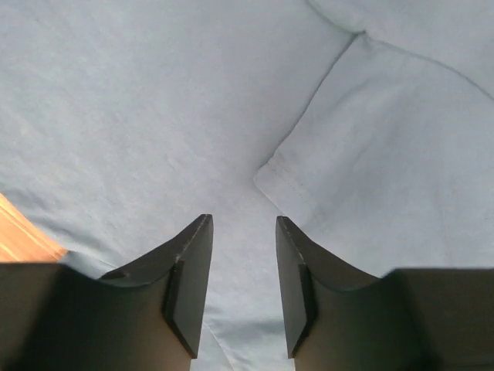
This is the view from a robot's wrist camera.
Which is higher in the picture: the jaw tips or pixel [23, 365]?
the jaw tips
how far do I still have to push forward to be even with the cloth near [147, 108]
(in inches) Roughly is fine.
4
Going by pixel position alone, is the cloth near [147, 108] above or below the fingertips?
above
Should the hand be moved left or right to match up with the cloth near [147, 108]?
left
